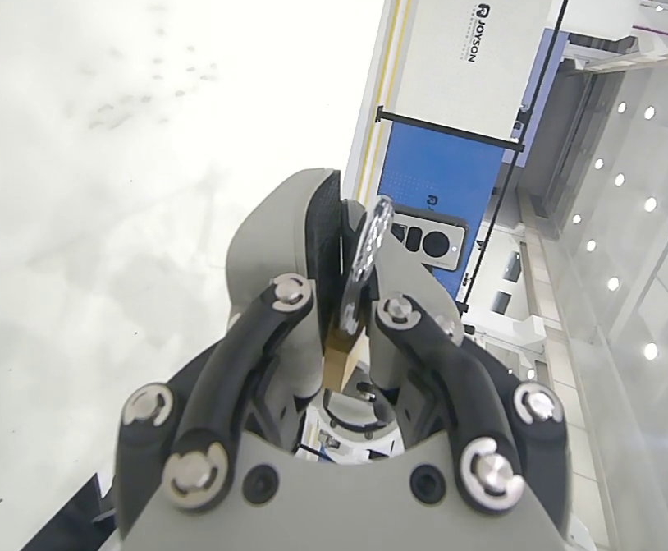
### Has the spot at pixel <170, 71> got more than 100 millimetres of space between it and the camera?
Options: No | Yes
Yes

### Has the lock seen at <340, 357> got more than 200 millimetres of space between it and the camera?
Options: Yes | No
No

### Has the spot at pixel <133, 292> got more than 100 millimetres of space between it and the camera?
Options: No | Yes
Yes

### Has the spot at pixel <496, 98> got more than 1000 millimetres of space between it and the camera?
Options: No | Yes
Yes

